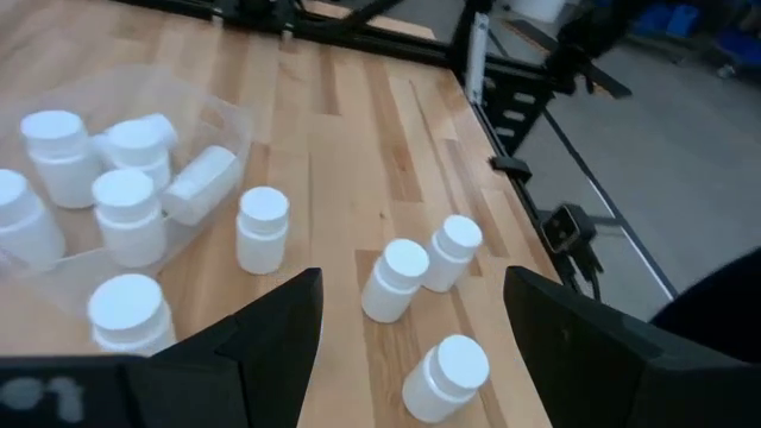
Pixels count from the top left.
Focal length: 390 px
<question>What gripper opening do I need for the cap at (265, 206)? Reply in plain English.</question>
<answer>The breadth of the cap at (265, 206) is about 34 mm.</answer>
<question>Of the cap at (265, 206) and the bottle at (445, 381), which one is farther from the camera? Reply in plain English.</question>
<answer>Between the bottle at (445, 381) and the cap at (265, 206), the one lying at greater depth is the cap.</answer>
